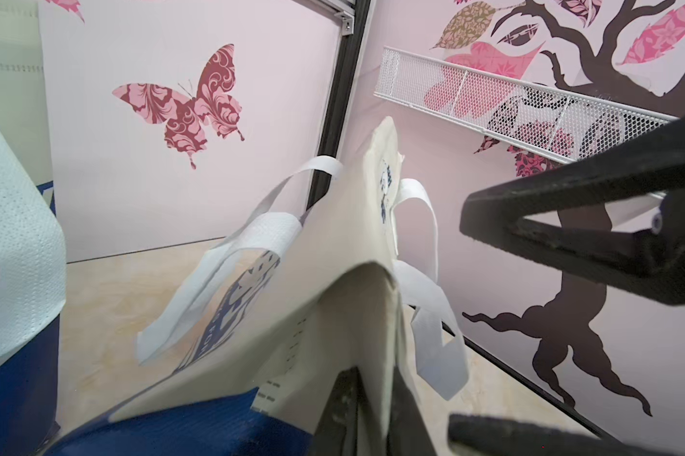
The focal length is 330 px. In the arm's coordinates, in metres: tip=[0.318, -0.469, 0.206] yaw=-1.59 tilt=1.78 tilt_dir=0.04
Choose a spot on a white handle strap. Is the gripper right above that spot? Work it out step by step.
White handle strap: at (38, 248)
Where the gripper would land: (366, 388)
Gap right in the image ≈ -0.139 m
Gap up in the image ≈ 0.047 m
Image right, in the arm's axes = (cos(yaw), sin(yaw)) = (cos(-1.59), sin(-1.59)) = (-0.019, -1.000)
Image up, in the arm's axes = (-sin(yaw), cos(yaw)) = (1.000, -0.019)
Move = gap right * image right + gap up * image up = -0.139 * (-0.019, -1.000) + 0.047 * (1.000, -0.019) = (0.050, 0.138) m
Goal = tip + move = (0.318, -0.469) + (0.050, 0.138) = (0.368, -0.331) m
Distance to move = sqrt(0.050^2 + 0.138^2) = 0.147 m
Lined up (within 0.02 m)? 0.147 >= 0.02, so no
